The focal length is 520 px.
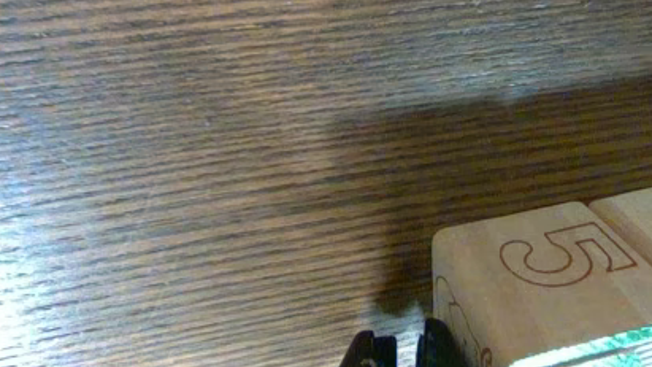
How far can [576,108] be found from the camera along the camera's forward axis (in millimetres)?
82

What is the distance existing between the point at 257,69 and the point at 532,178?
50 millimetres

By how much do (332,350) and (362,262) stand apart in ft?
0.069

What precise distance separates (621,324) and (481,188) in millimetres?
31

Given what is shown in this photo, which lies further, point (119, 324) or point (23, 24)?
point (119, 324)

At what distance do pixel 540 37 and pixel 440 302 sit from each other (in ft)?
0.157

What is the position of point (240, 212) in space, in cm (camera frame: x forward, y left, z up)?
(8.4, 1.3, -0.4)

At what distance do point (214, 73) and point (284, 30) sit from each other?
1.1 centimetres

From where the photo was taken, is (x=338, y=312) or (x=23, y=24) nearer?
(x=23, y=24)

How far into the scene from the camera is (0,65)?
69 millimetres

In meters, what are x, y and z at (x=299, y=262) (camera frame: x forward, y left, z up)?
(0.090, 0.004, -0.014)

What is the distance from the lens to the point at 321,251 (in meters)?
0.089

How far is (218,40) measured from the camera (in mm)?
70

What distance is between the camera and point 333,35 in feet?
0.235

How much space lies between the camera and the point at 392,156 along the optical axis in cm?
8.2

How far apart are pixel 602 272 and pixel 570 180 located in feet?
0.067

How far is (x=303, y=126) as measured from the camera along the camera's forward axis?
0.255ft

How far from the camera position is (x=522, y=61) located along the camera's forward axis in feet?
0.252

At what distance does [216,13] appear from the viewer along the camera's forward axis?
0.069m

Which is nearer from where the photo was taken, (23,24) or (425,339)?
(23,24)

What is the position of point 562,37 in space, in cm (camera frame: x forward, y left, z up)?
(7.6, -3.7, 2.3)
